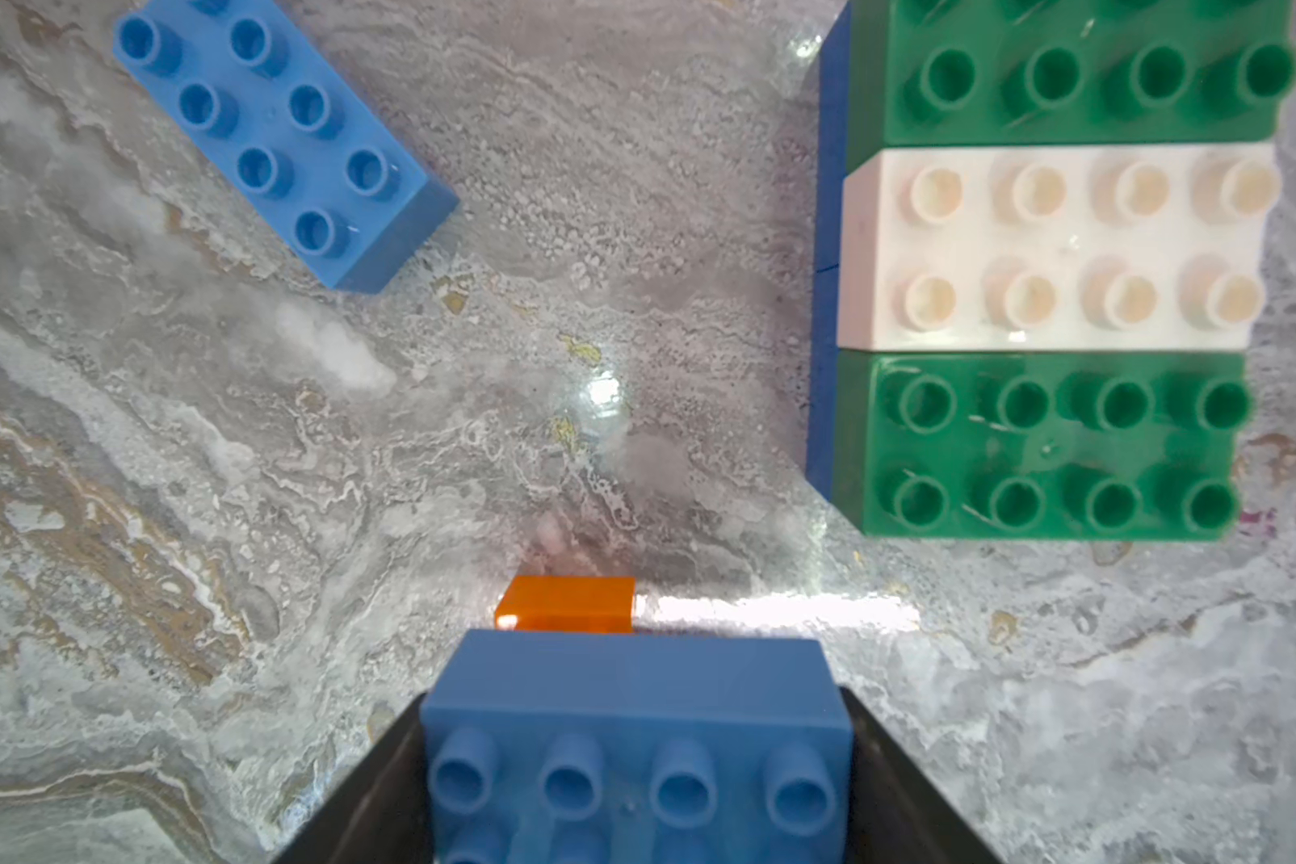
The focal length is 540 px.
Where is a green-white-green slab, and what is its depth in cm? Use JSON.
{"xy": [1059, 239], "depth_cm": 9.1}
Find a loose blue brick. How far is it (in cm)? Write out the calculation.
Position in the image: (275, 110)
Edge pixels: (222, 172), (333, 69)
Apparent size = sqrt((333 - 222)^2 + (172 - 69)^2) = 151 px
Real size: about 3.1 cm
Distance = focal length * real size / apparent size = 540 * 3.1 / 151 = 11.1 cm
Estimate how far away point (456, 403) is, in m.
0.14
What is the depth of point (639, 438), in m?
0.14
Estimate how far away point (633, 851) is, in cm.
7.9
